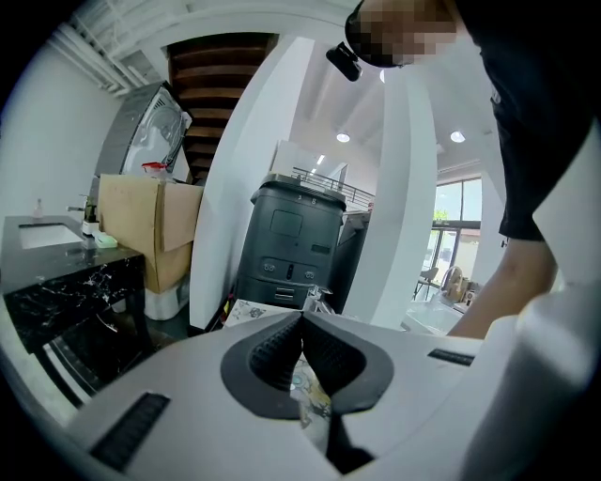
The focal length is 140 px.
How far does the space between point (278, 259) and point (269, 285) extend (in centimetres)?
14.7

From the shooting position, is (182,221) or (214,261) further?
(214,261)

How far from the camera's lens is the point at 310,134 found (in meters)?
4.207

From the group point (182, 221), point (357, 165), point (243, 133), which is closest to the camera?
point (182, 221)

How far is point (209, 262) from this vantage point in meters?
0.637

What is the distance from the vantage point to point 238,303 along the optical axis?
404mm

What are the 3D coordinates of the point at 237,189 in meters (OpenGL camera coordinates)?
(-0.369, 0.311, -0.776)

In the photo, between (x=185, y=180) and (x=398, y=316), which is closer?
(x=398, y=316)

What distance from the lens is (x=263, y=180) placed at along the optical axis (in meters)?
0.715

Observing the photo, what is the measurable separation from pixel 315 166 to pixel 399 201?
17.257ft

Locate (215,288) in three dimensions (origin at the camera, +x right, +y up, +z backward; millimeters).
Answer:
(-506, -287, -764)

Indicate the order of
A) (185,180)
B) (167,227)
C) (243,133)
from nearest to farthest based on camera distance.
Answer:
(167,227) < (243,133) < (185,180)

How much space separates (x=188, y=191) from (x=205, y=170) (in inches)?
89.23

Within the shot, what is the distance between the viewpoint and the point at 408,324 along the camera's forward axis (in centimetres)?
54.7

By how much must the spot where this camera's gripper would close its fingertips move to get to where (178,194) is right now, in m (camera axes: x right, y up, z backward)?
(-0.461, 0.229, -0.316)

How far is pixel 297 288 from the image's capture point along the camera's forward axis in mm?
768

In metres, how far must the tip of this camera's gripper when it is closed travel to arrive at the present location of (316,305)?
0.300

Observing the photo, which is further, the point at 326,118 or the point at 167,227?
the point at 326,118

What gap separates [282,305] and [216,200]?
64.6 centimetres

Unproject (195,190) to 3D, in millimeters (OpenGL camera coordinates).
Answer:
(-458, 228, -528)

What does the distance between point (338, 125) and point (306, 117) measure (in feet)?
3.683

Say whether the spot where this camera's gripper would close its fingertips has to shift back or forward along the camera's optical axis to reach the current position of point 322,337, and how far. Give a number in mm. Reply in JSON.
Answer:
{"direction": "back", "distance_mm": 34}

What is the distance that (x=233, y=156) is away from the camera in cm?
58.4

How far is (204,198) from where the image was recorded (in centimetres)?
58.1

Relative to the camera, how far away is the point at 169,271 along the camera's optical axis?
1.584ft

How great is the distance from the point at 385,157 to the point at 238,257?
1.295m

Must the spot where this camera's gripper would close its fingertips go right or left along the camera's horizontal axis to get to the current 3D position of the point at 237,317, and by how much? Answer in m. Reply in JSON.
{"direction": "left", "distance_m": 0.179}
